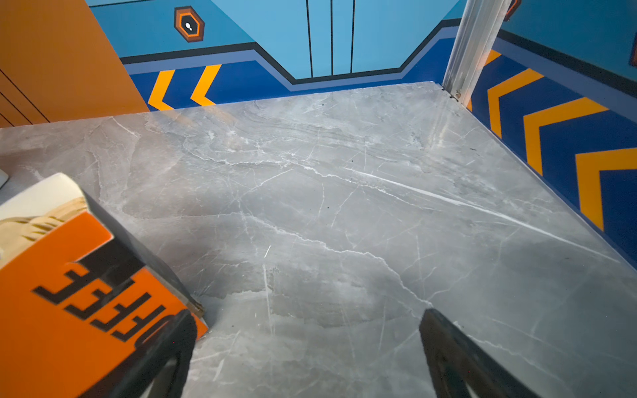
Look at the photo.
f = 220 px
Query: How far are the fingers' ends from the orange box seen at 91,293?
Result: 3.7 in.
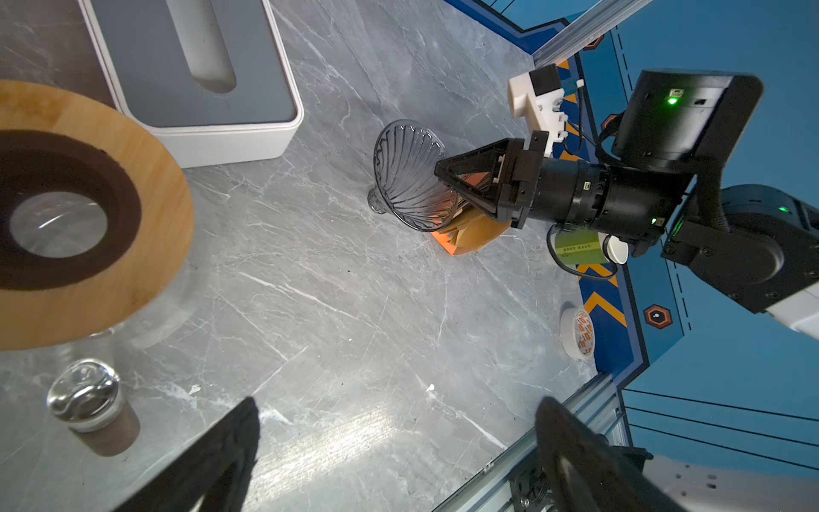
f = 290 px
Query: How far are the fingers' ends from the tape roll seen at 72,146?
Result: 6.6 in.
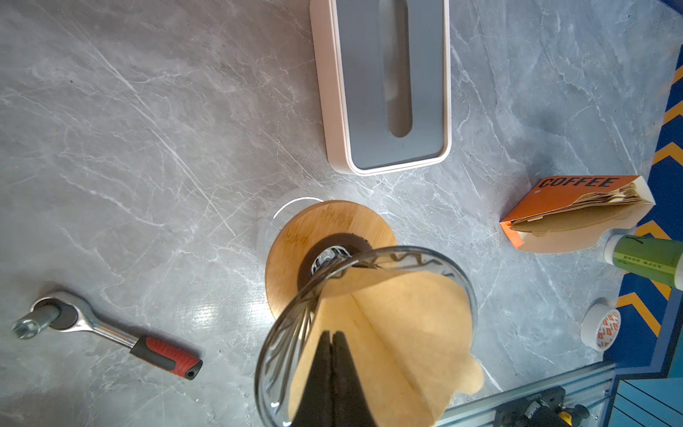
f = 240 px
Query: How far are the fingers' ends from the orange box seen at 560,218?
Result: 16.4 in.
